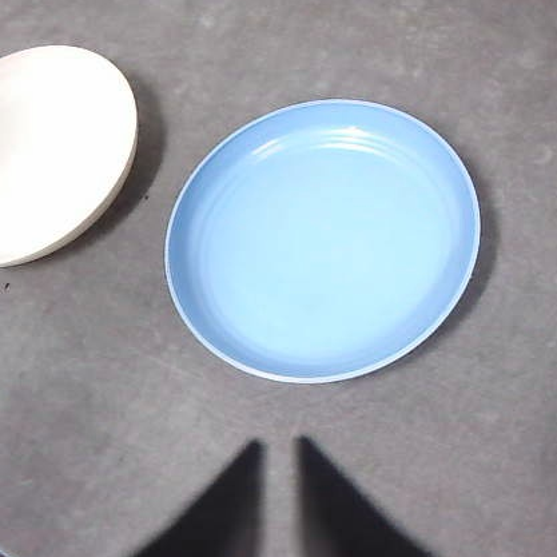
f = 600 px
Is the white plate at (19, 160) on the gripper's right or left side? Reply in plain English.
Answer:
I'd say left.
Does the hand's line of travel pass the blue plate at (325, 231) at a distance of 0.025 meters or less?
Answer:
Nope.
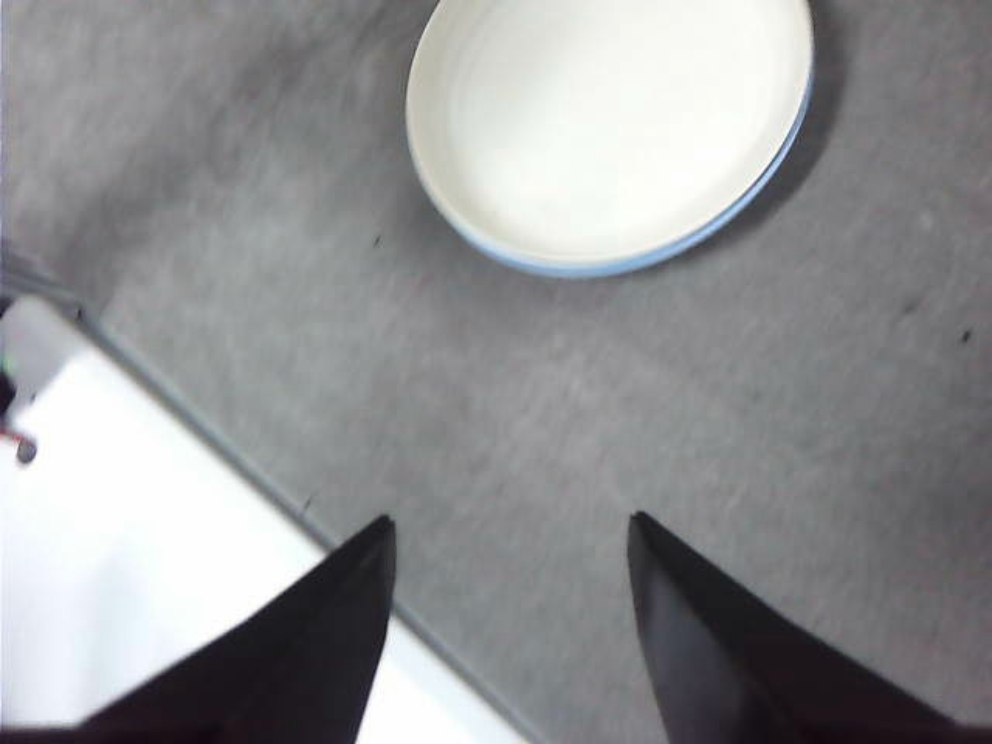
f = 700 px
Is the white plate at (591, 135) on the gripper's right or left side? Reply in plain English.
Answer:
I'd say right.
